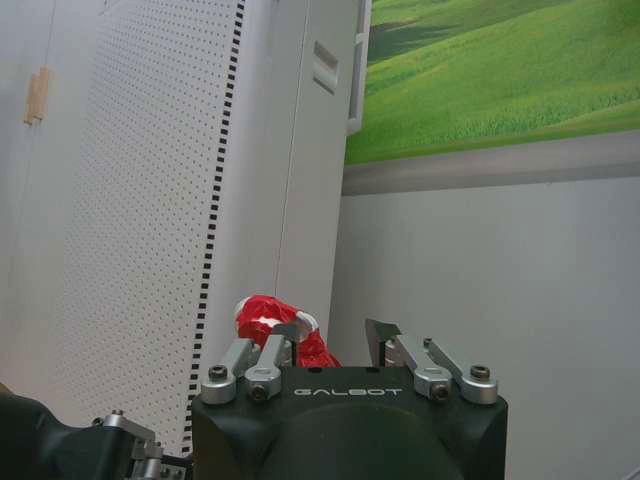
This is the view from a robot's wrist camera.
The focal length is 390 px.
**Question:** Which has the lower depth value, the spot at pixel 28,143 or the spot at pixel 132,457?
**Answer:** spot at pixel 132,457

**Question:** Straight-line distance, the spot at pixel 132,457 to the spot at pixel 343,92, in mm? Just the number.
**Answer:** 711

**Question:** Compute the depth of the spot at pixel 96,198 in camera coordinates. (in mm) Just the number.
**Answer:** 791

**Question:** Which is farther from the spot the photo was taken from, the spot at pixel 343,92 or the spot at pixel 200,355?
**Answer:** spot at pixel 343,92

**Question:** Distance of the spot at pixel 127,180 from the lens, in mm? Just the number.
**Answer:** 719

